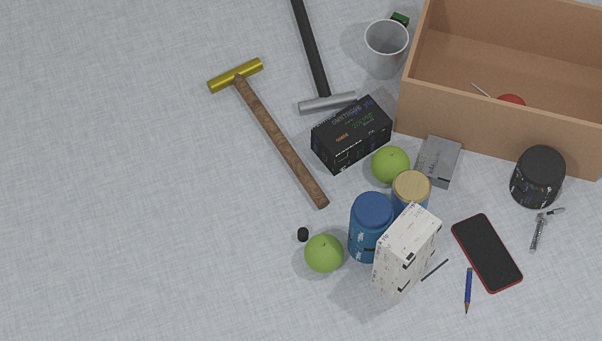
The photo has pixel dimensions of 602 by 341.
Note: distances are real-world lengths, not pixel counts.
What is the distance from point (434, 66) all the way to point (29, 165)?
791 millimetres

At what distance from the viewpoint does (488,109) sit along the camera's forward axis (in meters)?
1.774

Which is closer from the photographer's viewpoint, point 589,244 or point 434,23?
point 589,244

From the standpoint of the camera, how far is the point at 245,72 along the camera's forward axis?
6.442 ft

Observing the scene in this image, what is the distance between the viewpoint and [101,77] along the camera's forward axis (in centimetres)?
198.4

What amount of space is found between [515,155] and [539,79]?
0.196 m

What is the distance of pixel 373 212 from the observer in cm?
167.4

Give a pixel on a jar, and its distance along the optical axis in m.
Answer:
(537, 177), 1.768 m

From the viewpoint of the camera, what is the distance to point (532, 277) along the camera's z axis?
177.9 cm

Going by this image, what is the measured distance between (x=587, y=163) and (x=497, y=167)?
6.29 inches

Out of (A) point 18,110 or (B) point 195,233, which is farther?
(A) point 18,110

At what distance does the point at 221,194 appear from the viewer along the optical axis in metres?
1.858

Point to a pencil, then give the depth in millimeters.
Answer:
(468, 288), 1759 millimeters

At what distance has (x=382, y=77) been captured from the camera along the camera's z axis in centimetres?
196.9

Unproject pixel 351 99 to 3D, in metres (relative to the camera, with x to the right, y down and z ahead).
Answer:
(0.096, -0.133, 1.932)

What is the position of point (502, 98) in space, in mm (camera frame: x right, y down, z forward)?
(371, -133, 1887)

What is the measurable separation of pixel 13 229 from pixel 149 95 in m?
0.360

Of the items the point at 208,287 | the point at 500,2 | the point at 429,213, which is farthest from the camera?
the point at 500,2

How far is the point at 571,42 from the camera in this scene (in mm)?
1948
